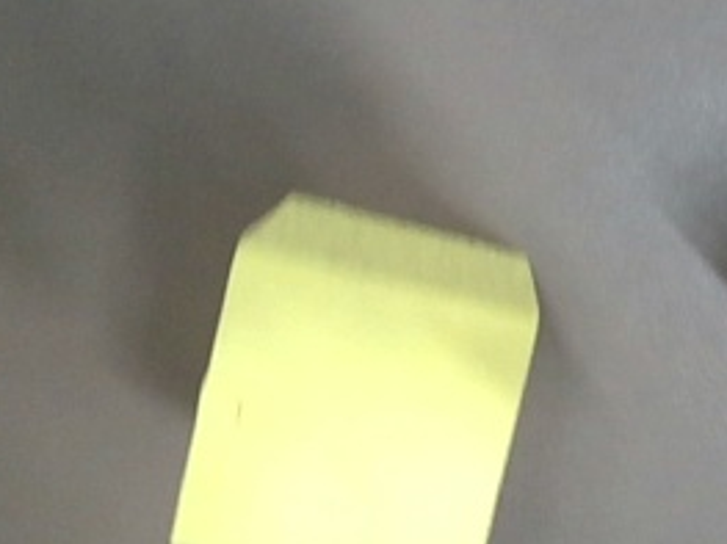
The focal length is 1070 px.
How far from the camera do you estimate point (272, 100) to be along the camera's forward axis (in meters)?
0.258

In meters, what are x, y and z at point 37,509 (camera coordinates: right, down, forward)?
(-0.079, 0.058, 0.286)

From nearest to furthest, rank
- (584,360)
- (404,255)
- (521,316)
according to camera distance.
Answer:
(521,316)
(404,255)
(584,360)

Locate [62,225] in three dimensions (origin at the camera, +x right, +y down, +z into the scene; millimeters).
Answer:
(-70, -12, 269)

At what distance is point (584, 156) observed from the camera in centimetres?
25.4

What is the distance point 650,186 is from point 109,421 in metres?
0.145

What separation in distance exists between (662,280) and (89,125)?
14.2 centimetres

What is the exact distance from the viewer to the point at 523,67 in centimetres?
25.1

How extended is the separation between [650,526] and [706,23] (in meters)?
0.128

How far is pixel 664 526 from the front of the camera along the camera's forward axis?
0.890ft

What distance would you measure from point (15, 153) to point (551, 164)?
12.7 centimetres

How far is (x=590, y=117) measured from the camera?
0.252 m

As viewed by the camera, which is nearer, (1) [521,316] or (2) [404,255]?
(1) [521,316]

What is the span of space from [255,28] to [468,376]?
101 mm

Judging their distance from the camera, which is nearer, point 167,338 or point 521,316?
point 521,316

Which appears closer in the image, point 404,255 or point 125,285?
point 404,255

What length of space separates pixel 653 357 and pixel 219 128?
0.120 metres

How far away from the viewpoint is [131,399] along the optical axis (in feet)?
0.910

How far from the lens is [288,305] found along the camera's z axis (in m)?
0.209

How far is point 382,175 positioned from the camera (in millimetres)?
260

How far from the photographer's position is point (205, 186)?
0.867ft

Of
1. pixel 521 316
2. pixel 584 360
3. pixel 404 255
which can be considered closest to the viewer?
pixel 521 316

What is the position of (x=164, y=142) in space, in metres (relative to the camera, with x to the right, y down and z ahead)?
(-0.046, -0.031, 0.263)
